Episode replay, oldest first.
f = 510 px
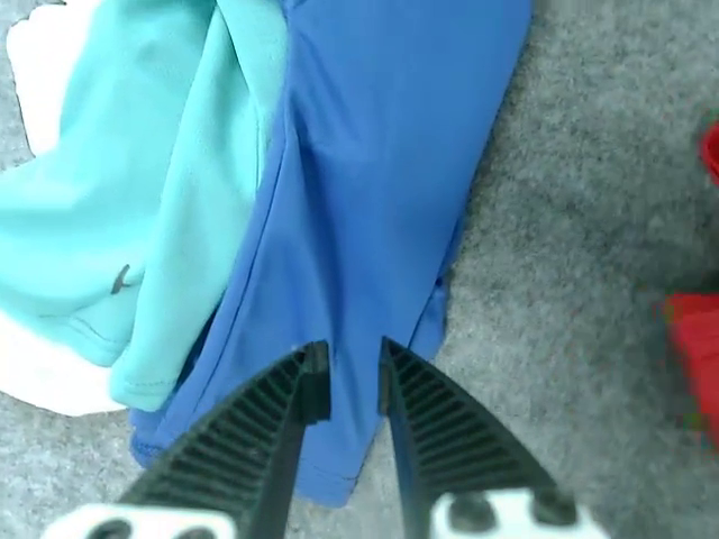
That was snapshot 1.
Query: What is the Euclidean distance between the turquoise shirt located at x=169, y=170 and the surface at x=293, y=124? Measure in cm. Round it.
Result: About 4 centimeters.
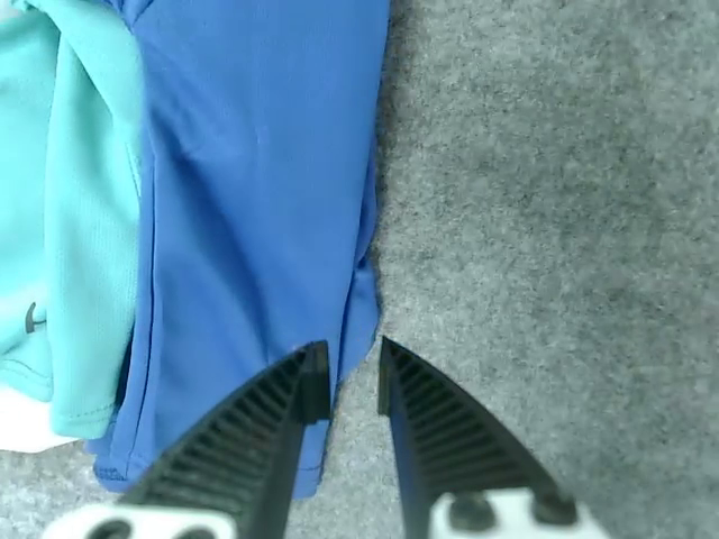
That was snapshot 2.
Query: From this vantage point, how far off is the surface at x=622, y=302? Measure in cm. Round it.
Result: Around 24 centimeters.
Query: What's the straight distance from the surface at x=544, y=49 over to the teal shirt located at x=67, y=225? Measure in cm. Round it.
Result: My estimate is 20 centimeters.
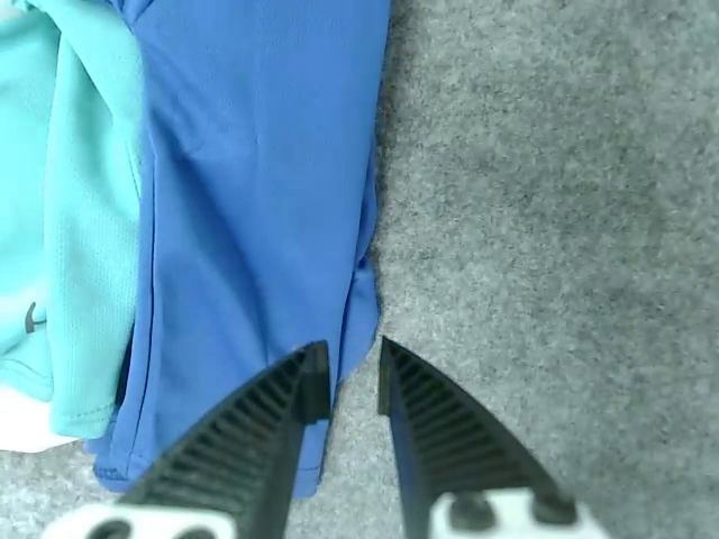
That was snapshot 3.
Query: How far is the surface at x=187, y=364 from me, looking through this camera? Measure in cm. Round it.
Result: Around 20 centimeters.
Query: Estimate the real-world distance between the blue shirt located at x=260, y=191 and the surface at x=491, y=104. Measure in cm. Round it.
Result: Around 11 centimeters.
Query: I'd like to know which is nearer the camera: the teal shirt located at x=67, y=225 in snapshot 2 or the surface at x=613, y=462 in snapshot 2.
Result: That would be the teal shirt located at x=67, y=225 in snapshot 2.
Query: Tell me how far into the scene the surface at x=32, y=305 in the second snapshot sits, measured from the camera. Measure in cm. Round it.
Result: About 18 centimeters from the camera.
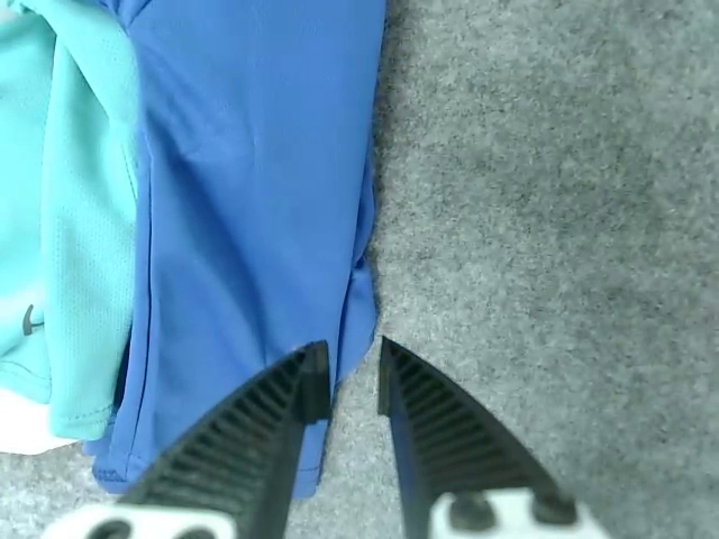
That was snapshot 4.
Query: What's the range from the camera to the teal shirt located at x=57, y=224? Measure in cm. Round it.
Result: Somewhere near 17 centimeters.
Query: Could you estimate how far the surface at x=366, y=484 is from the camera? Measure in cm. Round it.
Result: Close to 25 centimeters.
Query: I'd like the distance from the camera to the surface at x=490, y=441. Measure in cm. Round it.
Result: It's roughly 9 centimeters from the lens.
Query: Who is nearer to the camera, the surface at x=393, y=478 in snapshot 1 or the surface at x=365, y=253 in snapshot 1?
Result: That would be the surface at x=365, y=253 in snapshot 1.
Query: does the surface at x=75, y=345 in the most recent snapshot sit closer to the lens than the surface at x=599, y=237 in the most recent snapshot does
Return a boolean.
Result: true
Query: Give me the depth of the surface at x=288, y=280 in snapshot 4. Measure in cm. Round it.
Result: Looks like 20 centimeters.
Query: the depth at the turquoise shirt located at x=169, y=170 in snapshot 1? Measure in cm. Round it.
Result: Depth: 17 centimeters.
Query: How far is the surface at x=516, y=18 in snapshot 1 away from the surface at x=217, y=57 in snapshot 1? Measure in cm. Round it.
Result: The distance is about 11 centimeters.
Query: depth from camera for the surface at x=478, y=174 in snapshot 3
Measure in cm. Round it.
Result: The surface at x=478, y=174 in snapshot 3 sits about 23 centimeters away.
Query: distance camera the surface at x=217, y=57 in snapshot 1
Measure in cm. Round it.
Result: Approximately 17 centimeters.
